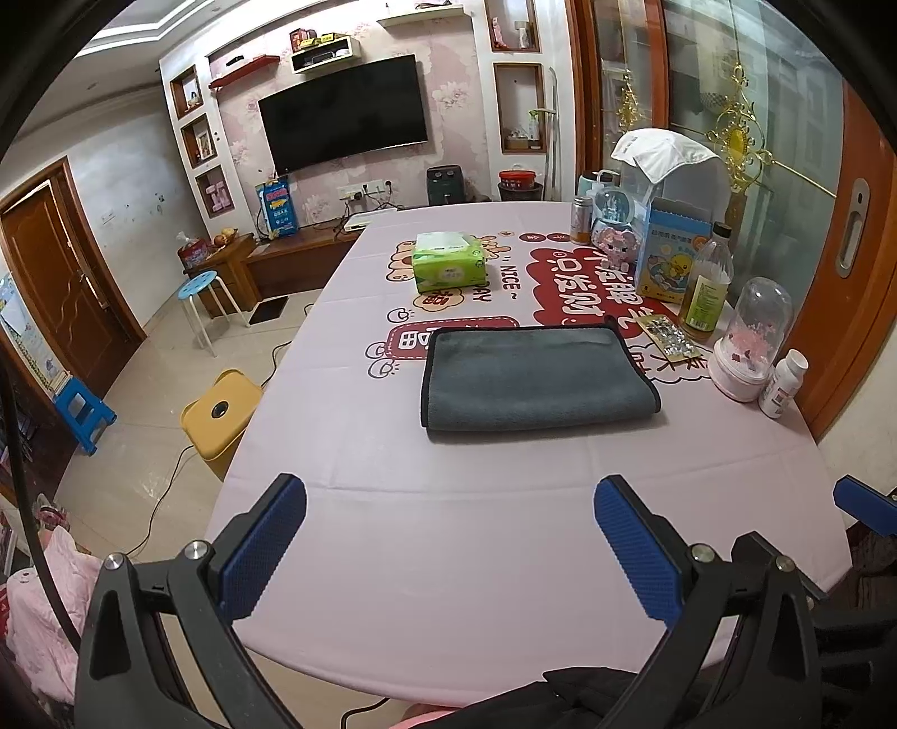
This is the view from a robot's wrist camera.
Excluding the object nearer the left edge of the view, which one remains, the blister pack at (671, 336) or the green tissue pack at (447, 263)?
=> The blister pack
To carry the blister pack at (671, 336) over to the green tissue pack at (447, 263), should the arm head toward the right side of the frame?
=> No
